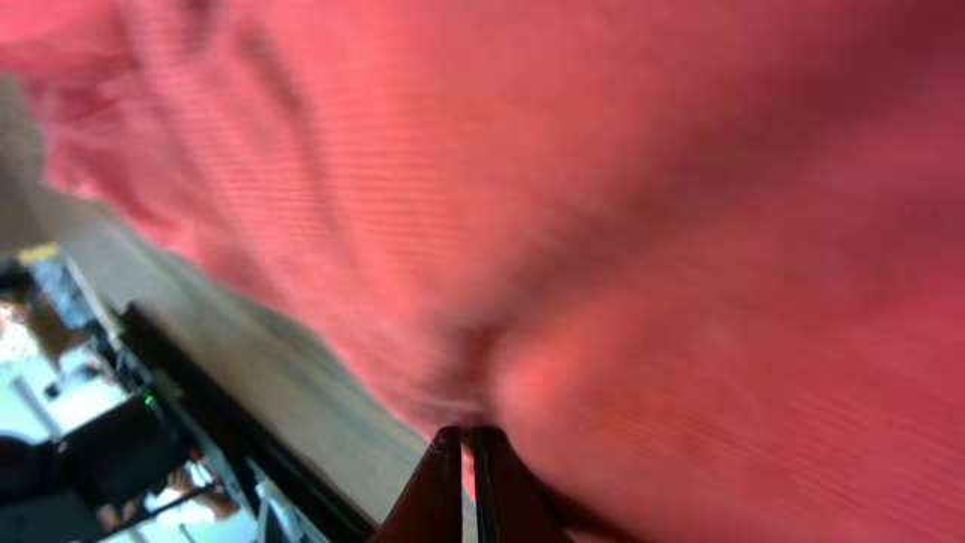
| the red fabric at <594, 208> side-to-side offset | right: 1.9 cm |
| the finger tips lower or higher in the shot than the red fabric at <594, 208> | lower |
